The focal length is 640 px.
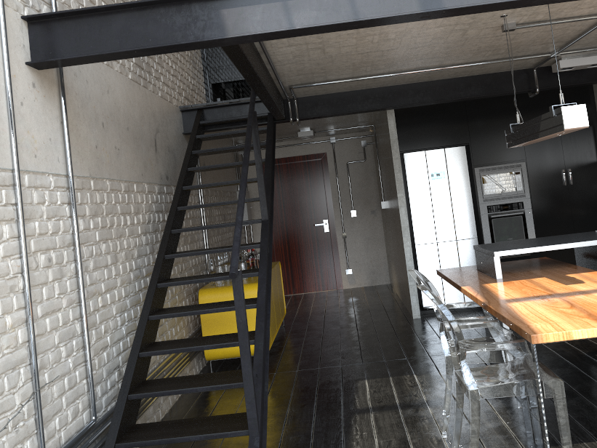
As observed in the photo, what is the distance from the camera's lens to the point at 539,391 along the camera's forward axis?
9.53ft

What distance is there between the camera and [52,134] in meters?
3.36

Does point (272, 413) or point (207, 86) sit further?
point (207, 86)

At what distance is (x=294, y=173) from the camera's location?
34.4 feet

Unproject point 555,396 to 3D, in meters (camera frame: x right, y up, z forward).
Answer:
(1.19, -0.79, 3.04)

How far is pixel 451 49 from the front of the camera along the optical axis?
4.88 meters

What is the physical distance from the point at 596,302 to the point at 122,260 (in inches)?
112

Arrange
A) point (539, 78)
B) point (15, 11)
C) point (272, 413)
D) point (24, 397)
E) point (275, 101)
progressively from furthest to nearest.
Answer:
point (539, 78) → point (275, 101) → point (272, 413) → point (15, 11) → point (24, 397)

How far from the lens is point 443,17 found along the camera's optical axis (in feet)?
10.2

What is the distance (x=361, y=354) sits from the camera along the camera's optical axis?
5986mm

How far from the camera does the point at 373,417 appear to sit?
428 centimetres

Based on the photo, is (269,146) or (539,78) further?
(539,78)

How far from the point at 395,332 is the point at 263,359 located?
3.24 m

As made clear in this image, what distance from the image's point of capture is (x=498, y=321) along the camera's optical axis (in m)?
3.50

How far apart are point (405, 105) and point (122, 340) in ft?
11.5

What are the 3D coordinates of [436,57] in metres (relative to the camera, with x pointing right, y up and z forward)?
(1.12, 1.35, 5.12)

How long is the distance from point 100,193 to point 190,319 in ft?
7.24

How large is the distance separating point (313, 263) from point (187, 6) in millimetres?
7633

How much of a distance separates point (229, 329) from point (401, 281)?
3.08m

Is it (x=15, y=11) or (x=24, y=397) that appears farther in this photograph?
(x=15, y=11)

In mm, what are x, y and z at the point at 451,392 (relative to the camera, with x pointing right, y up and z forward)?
(874, -953, 3750)

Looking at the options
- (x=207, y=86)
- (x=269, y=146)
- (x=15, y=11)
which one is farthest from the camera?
(x=207, y=86)

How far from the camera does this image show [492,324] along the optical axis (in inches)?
138
